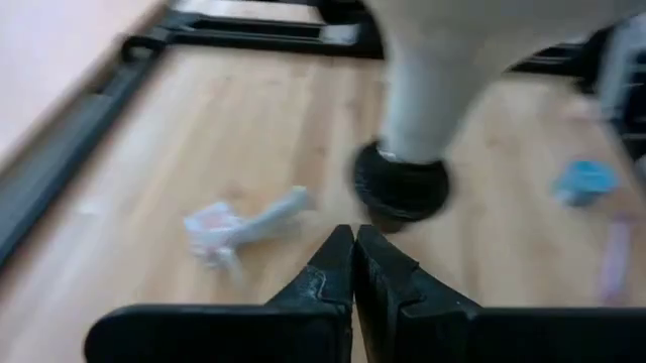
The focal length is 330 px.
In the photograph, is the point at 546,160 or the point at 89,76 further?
the point at 89,76

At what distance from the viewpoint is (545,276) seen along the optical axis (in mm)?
349

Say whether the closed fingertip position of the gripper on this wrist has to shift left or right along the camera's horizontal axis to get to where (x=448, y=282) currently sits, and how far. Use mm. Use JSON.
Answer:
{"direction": "right", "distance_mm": 120}

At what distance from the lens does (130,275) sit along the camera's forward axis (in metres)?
0.34

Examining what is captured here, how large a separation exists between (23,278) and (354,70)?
527 mm

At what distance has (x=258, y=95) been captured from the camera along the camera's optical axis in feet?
1.72

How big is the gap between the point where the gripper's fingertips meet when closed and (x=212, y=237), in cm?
29.9

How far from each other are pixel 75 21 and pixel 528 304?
0.95 m

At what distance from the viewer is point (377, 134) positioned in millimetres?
475

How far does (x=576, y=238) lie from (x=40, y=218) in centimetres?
63.1

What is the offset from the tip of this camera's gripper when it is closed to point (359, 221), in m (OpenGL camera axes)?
(0.031, -0.025, -0.278)

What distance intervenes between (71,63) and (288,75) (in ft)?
1.36

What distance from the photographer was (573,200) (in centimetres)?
39.3

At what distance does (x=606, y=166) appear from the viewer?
44.3cm

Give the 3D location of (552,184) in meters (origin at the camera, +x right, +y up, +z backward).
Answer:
(0.298, 0.000, -0.424)

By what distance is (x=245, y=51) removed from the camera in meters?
0.60

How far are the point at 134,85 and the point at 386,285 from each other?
593 mm

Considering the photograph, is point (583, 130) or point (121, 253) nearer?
point (121, 253)

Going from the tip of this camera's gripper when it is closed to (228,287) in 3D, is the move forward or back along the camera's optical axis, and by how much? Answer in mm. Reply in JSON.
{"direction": "forward", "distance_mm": 229}

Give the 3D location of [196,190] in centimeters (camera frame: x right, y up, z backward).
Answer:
(-16.3, -0.8, -41.1)

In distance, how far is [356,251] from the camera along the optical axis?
0.285 feet

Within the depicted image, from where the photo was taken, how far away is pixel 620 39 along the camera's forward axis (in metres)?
0.49

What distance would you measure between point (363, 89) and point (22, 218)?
19.03 inches

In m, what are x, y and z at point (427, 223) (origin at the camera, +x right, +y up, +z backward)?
(0.121, -0.047, -0.388)

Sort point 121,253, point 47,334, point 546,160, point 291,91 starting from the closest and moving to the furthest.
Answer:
1. point 47,334
2. point 121,253
3. point 546,160
4. point 291,91

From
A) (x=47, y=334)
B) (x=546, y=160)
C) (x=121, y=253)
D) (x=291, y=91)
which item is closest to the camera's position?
(x=47, y=334)

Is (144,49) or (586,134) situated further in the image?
(144,49)
